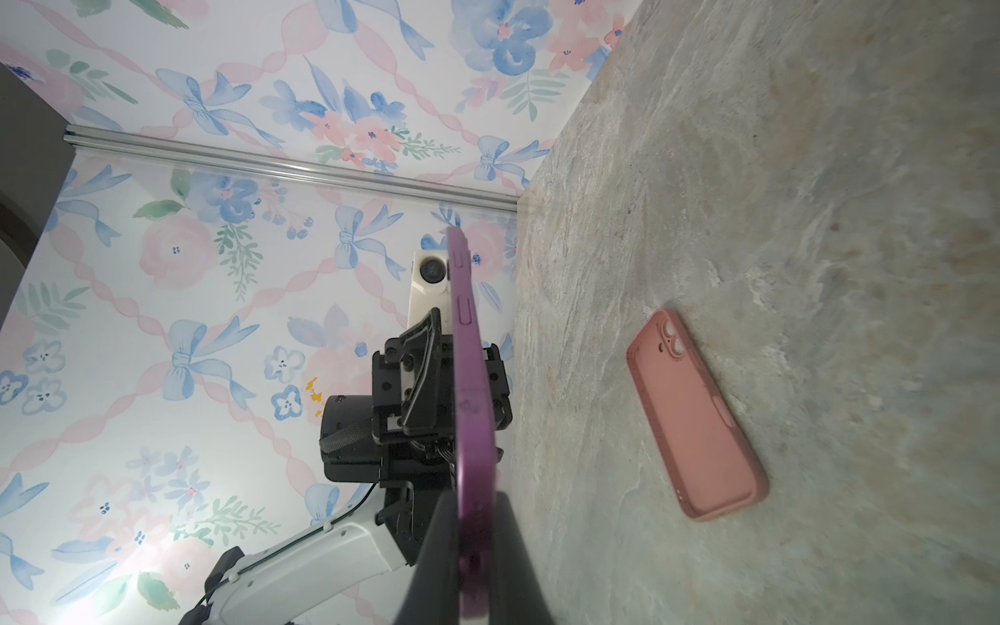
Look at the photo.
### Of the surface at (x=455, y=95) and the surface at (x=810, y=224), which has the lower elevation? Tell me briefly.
The surface at (x=810, y=224) is lower.

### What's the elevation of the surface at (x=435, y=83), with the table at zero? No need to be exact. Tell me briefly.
It's 9 in up.

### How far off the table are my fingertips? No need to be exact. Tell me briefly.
The tips are 8 in up.

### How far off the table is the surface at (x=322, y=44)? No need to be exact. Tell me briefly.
It's 15 in up.

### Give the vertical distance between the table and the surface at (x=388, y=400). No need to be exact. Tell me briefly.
It's 9 in up.

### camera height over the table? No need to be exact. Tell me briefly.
It's 9 in up.

